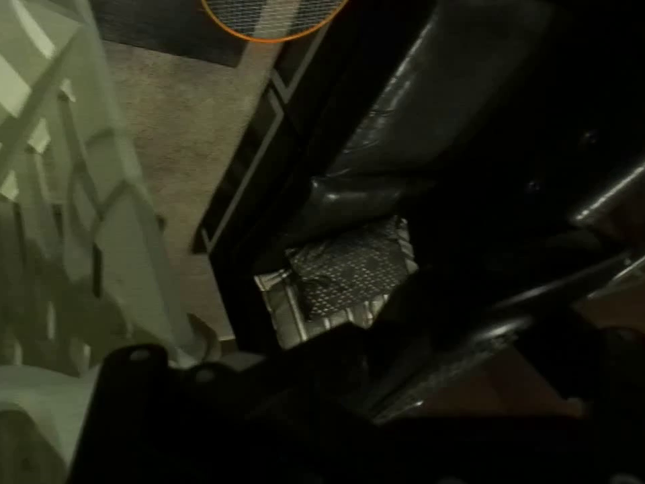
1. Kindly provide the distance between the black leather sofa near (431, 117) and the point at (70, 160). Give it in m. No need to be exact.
1.11m
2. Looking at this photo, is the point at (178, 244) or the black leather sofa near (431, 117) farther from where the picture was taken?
the point at (178, 244)
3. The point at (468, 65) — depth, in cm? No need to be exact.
119cm
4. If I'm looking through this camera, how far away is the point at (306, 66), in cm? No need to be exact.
132cm
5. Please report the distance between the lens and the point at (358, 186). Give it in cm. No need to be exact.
146cm
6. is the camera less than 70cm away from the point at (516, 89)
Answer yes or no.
no
